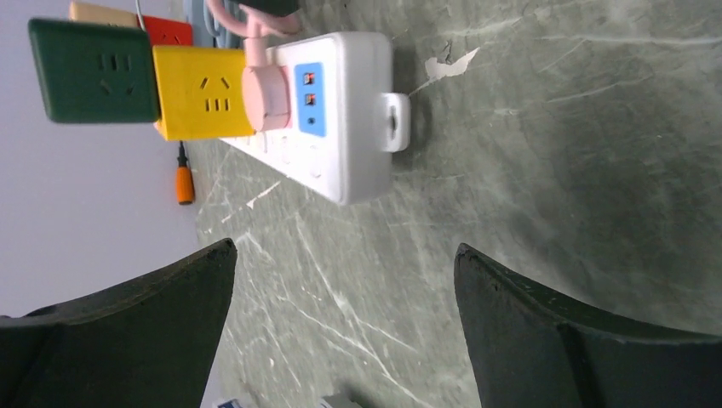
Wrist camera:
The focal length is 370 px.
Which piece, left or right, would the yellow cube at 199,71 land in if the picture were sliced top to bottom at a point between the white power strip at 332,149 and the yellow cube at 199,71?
left
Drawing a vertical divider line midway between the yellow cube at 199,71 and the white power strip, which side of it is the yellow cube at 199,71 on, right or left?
left
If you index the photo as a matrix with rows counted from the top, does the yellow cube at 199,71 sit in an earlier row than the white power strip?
yes
